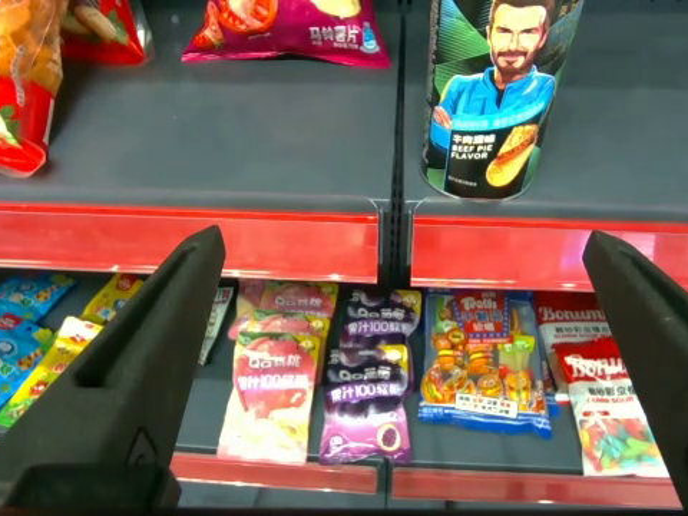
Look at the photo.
Checking the spot at 515,247 against the green-patterned can at pixel 499,86, the farther from the camera turns out to be the spot at 515,247.
From the viewpoint of this photo, the spot at 440,349 is sixty-two centimetres away.
Looking at the spot at 78,166 and the spot at 318,295, what sits nearer the lens is the spot at 78,166.
The actual distance between the spot at 78,166 and the green-patterned can at pixel 499,86 is close to twenty-five centimetres.
From the viewpoint of this photo, the spot at 376,245 is twenty-five centimetres away.
